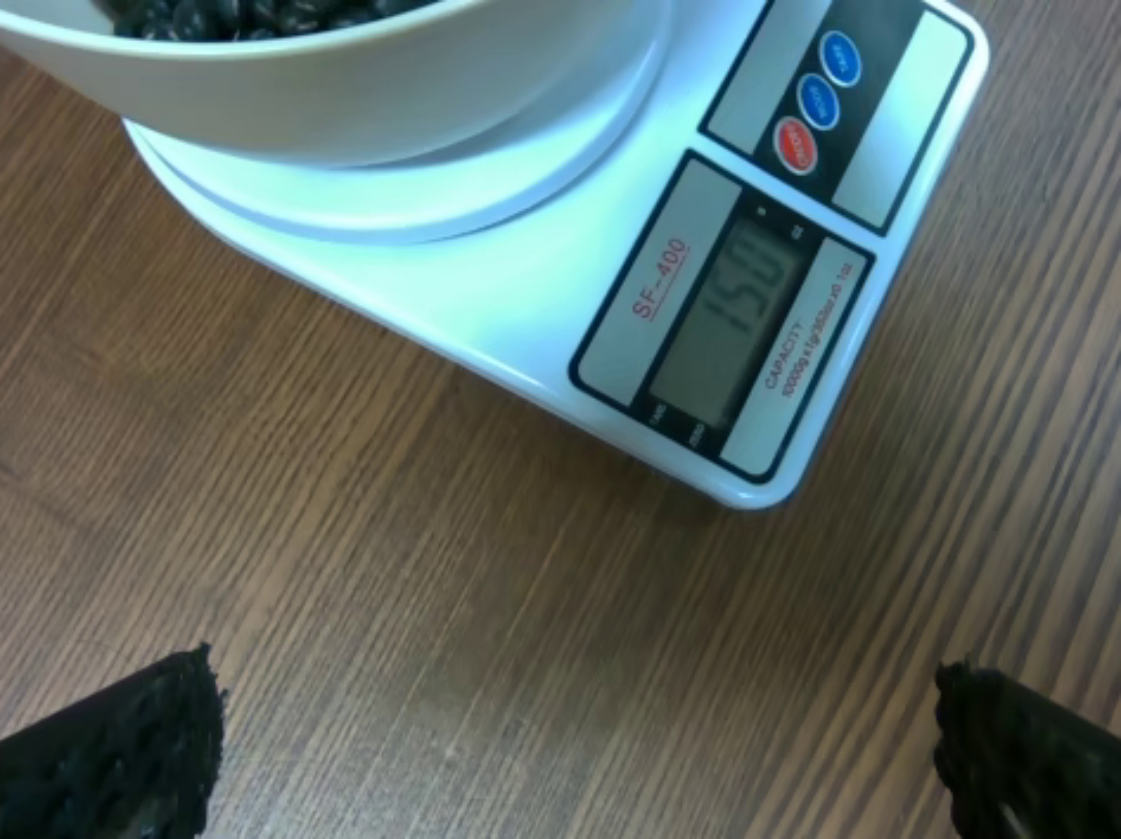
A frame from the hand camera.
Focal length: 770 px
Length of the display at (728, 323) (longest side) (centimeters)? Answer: 5.0 centimeters
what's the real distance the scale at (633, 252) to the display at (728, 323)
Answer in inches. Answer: 1.1 inches
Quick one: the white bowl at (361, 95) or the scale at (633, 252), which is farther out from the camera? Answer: the scale
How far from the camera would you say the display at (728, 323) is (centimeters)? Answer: 18.8 centimeters
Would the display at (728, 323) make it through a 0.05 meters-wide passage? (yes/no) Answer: yes
